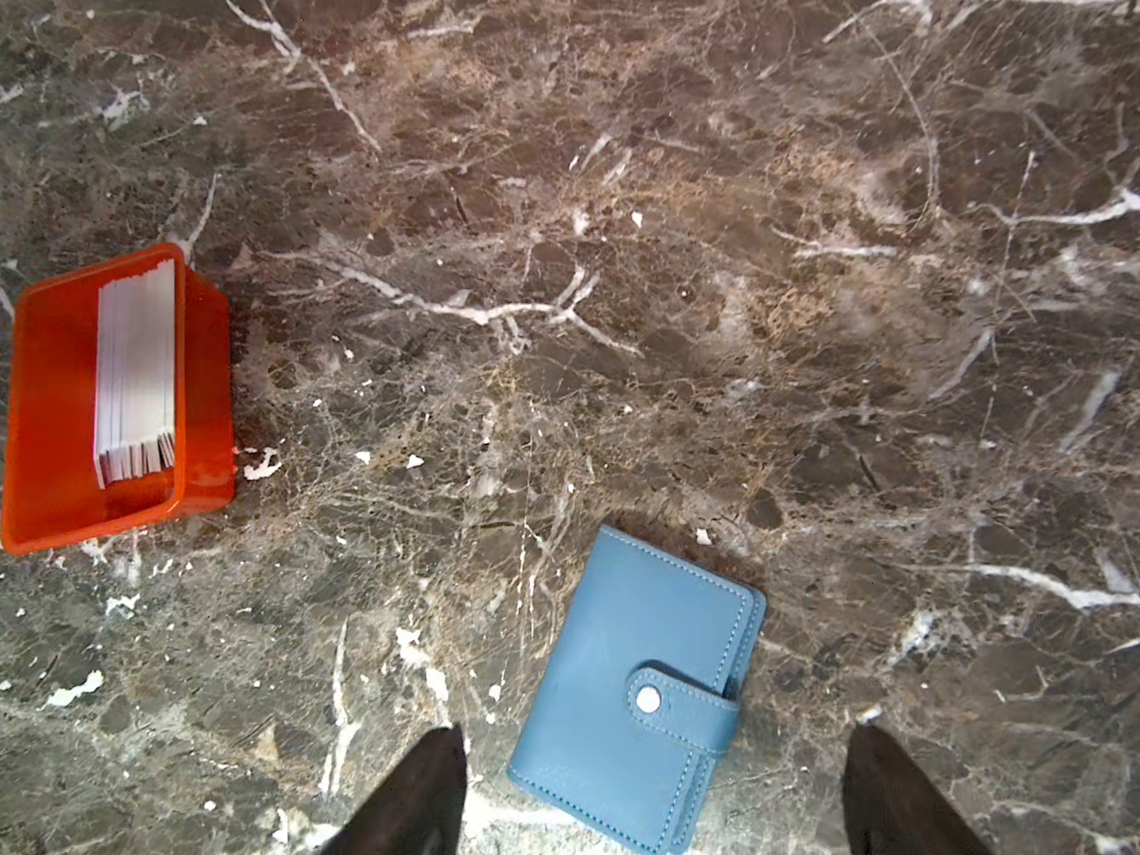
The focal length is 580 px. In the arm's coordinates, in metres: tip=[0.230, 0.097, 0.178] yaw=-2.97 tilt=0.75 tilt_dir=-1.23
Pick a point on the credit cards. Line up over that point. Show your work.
Credit cards: at (135, 373)
Where the gripper would land: (701, 661)
Offset right in the picture ≈ -0.266 m
Offset up in the picture ≈ 0.123 m
Picture right, in the arm's axes = (cos(yaw), sin(yaw)) = (cos(-2.97), sin(-2.97)) = (-0.985, -0.171)
Picture up, in the arm's axes = (-sin(yaw), cos(yaw)) = (0.171, -0.985)
Move = offset right * picture right + offset up * picture up = -0.266 * (-0.985, -0.171) + 0.123 * (0.171, -0.985) = (0.283, -0.076) m
New position = tip + move = (0.230, 0.097) + (0.283, -0.076) = (0.513, 0.021) m
Distance to move = sqrt(0.283^2 + (-0.076)^2) = 0.293 m
Lined up before moving (within 0.02 m)? 0.293 >= 0.02, so no
